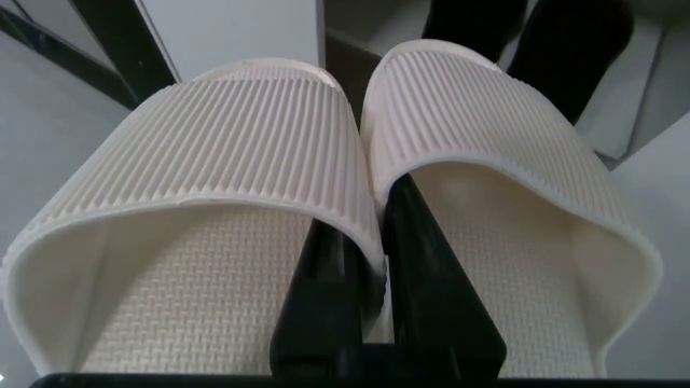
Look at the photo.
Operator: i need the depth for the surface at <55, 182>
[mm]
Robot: About 713 mm.
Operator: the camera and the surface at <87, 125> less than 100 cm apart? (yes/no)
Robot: Yes.
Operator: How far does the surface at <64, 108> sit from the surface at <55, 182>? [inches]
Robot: About 7.4 in.
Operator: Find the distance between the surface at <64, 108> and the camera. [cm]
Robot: About 78.4 cm.
